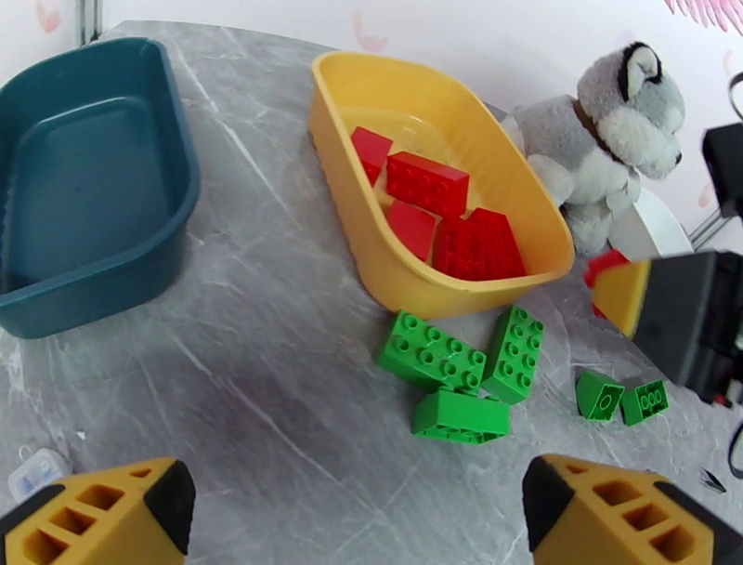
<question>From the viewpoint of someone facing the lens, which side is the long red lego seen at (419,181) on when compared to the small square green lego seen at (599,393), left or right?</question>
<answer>Right</answer>
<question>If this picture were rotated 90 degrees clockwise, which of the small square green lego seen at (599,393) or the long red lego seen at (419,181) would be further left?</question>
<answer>The small square green lego</answer>
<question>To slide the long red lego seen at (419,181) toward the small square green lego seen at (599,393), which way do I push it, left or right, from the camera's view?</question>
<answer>Right</answer>
